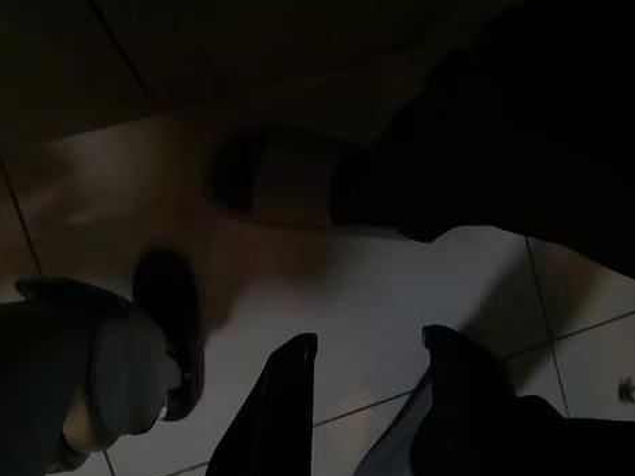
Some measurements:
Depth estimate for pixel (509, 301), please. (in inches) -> about 26.0 inches
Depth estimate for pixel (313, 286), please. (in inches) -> about 24.1 inches
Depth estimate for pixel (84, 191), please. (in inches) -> about 22.5 inches
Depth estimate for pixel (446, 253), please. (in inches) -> about 25.2 inches
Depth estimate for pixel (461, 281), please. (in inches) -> about 25.5 inches
